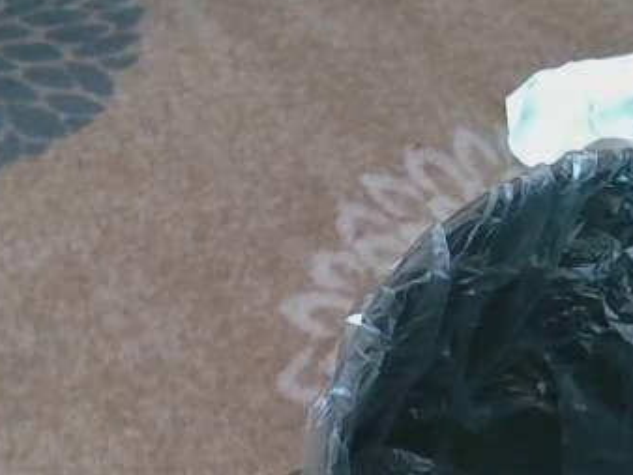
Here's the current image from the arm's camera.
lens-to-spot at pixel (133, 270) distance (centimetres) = 52.9
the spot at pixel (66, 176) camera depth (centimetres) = 58.2
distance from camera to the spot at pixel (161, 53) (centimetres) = 68.1
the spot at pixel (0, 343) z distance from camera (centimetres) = 48.5
